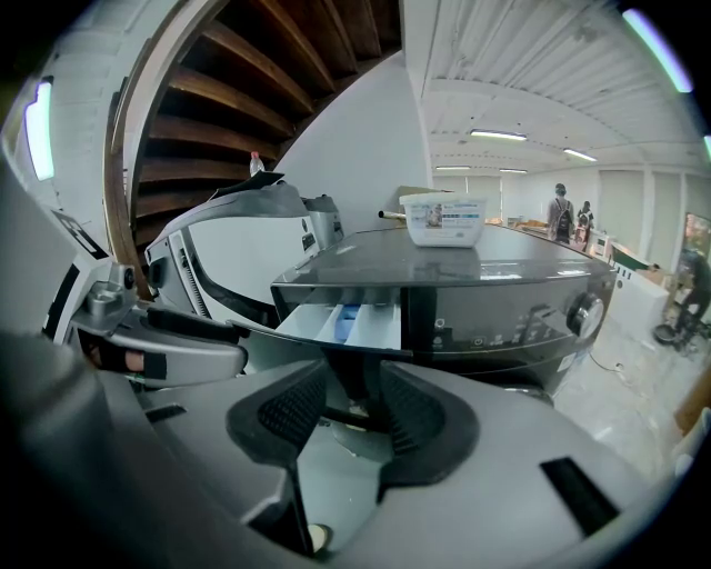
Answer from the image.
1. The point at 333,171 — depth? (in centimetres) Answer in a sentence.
In camera coordinates, the point at 333,171 has a depth of 136.4 centimetres.
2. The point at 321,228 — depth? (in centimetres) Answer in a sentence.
In camera coordinates, the point at 321,228 has a depth of 106.9 centimetres.
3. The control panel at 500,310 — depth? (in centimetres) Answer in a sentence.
In camera coordinates, the control panel at 500,310 has a depth of 15.5 centimetres.
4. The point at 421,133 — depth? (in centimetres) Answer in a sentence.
In camera coordinates, the point at 421,133 has a depth of 113.8 centimetres.
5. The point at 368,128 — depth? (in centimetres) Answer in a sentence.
In camera coordinates, the point at 368,128 has a depth of 116.9 centimetres.
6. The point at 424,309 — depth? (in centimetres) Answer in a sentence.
In camera coordinates, the point at 424,309 has a depth of 17.8 centimetres.
